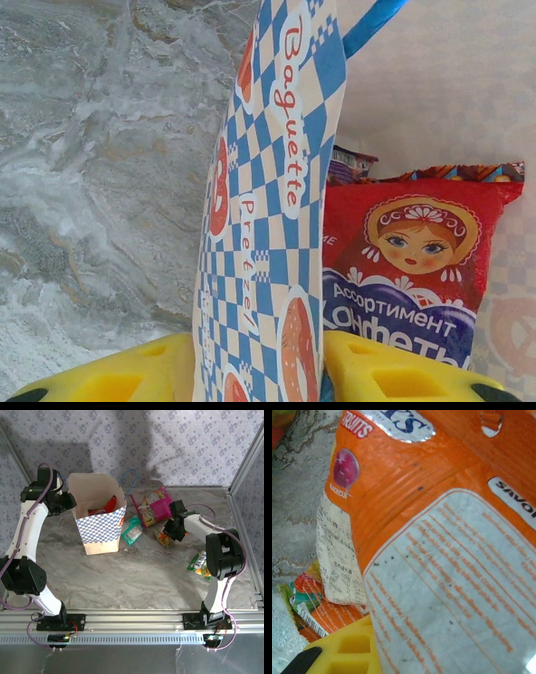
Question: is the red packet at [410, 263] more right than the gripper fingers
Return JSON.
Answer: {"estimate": true}

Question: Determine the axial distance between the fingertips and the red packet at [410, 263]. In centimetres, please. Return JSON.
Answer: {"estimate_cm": 11.0}

